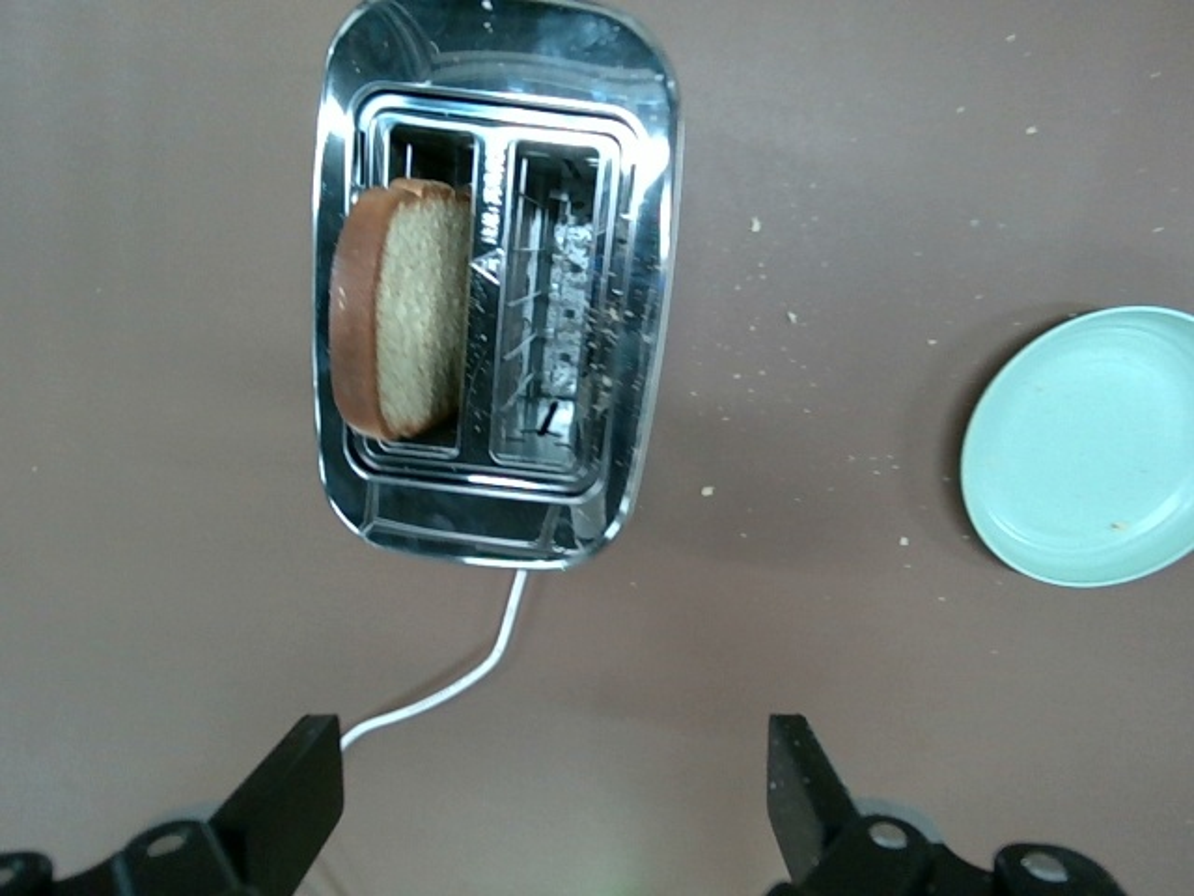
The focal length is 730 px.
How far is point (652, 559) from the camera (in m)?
0.539
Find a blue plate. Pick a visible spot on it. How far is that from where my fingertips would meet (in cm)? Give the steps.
Where the fingertips would meet: at (557, 729), depth ≈ 16.4 cm
Blue plate: at (1079, 437), depth ≈ 50.3 cm
Ahead = object depth - fingertip depth = 50.3 - 16.4 = 33.9 cm
Right of the fingertips ≈ 34.4 cm
Down from the fingertips ≈ -7.5 cm
Straight-line distance = √(ahead² + right² + down²) = √(33.9² + 34.4² + (-7.5)²) = 48.9 cm
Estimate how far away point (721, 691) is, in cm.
56.9
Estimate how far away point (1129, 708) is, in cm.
56.8
